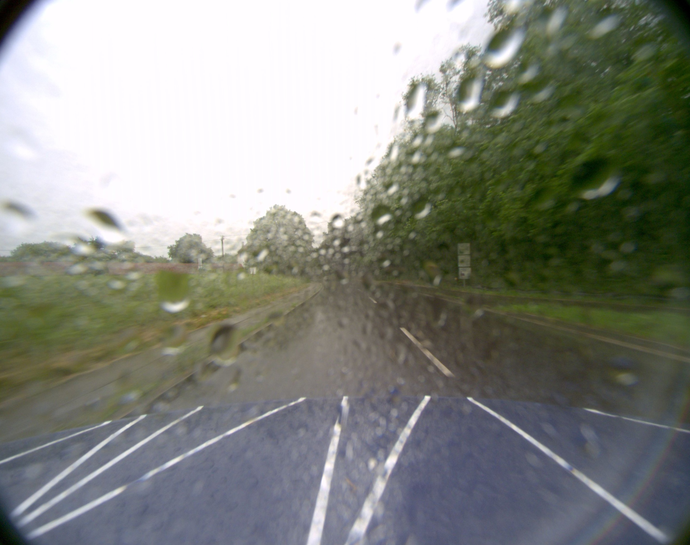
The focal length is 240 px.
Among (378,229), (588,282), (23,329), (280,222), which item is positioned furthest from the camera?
(280,222)

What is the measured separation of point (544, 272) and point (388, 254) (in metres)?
18.7

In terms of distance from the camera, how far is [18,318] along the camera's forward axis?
4.68 metres

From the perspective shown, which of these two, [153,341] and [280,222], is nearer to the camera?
[153,341]

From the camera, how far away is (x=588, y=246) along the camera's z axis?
36.6 feet

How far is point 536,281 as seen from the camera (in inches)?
476

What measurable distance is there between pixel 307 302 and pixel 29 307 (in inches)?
388

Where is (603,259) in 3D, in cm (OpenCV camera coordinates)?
(1016, -64, 958)

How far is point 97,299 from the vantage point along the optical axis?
6.75 metres

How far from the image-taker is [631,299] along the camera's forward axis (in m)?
8.31

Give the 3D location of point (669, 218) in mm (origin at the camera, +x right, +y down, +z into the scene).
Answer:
(10648, -1857, 7984)

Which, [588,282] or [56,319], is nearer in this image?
[56,319]

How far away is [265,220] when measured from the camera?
167ft

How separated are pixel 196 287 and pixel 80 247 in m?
96.7

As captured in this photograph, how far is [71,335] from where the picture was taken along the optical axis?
4.80 metres

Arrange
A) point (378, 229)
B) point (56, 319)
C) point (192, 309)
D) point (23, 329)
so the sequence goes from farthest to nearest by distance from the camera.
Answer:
1. point (378, 229)
2. point (192, 309)
3. point (56, 319)
4. point (23, 329)

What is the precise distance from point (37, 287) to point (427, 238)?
18.0 metres

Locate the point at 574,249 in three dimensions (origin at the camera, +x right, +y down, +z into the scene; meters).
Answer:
(10.66, -1.20, 11.34)

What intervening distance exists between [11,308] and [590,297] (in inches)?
646

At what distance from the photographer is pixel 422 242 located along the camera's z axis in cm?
1823

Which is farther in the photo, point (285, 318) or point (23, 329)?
point (285, 318)

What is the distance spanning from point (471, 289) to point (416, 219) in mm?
7319

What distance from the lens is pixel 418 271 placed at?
2431cm
